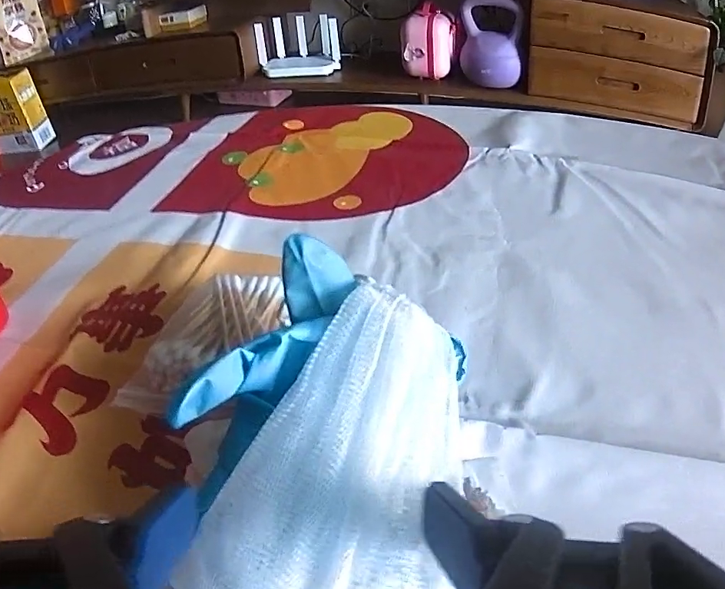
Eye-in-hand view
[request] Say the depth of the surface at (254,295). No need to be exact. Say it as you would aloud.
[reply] two hundred eighty-one millimetres
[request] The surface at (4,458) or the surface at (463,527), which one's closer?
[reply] the surface at (463,527)
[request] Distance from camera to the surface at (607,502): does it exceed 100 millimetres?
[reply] yes
